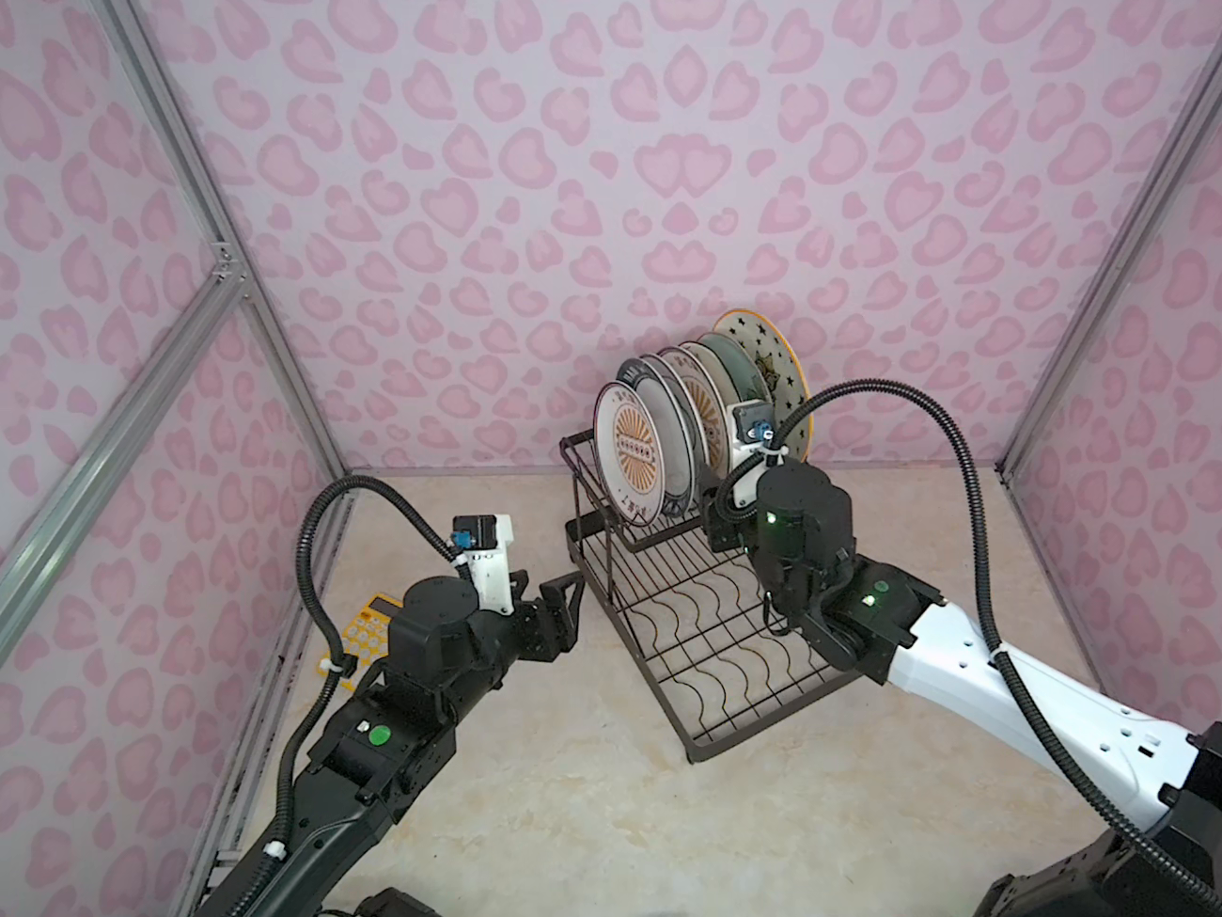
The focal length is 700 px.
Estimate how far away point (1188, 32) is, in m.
0.774
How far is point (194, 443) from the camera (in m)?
0.891
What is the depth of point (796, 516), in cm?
52.0
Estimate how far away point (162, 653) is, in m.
0.836
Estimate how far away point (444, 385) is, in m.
1.133
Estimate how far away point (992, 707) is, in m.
0.482
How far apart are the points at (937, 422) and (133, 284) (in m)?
0.853
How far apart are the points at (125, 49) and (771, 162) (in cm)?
72.6
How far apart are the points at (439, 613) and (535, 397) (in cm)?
68.6
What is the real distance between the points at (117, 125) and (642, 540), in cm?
73.0
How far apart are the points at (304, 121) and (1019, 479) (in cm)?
122.1
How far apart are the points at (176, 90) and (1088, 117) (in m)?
1.071
